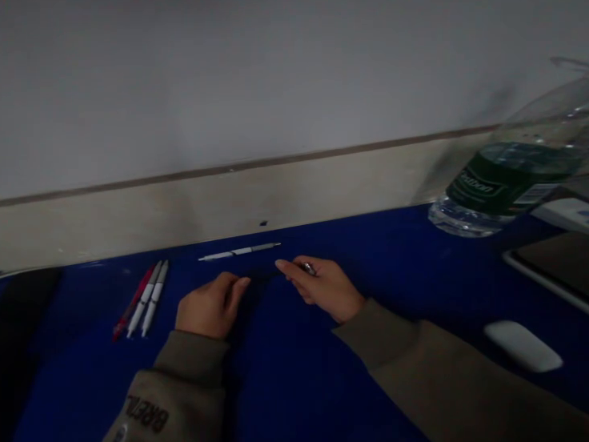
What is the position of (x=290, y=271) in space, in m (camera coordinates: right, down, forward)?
(-0.010, 0.088, 0.363)

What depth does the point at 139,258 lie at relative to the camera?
427 mm

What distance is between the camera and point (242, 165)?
36.3 centimetres

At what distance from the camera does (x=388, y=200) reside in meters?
0.546

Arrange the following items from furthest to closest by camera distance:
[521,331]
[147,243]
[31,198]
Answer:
[147,243]
[521,331]
[31,198]

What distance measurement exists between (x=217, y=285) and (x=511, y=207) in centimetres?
42.8

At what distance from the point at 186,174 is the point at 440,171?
0.452 metres

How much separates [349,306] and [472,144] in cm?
39.1

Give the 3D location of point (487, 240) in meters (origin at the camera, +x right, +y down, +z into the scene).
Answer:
(0.342, 0.043, 0.568)

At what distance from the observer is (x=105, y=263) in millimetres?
416

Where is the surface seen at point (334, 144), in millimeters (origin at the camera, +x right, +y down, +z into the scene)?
(55, -148, 390)

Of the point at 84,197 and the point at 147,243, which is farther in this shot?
the point at 147,243

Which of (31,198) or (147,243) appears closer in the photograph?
(31,198)

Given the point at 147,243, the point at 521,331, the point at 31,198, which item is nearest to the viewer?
the point at 31,198

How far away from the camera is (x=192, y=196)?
1.228 feet

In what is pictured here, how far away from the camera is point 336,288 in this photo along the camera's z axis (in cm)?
34.3

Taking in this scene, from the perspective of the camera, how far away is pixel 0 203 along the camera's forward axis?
28.8 centimetres

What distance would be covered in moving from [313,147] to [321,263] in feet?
0.712

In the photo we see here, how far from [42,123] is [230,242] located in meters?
0.358

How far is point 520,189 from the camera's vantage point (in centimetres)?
40.1

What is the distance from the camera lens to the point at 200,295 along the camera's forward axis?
31.1 centimetres

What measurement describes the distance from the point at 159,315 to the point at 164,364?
0.094 metres
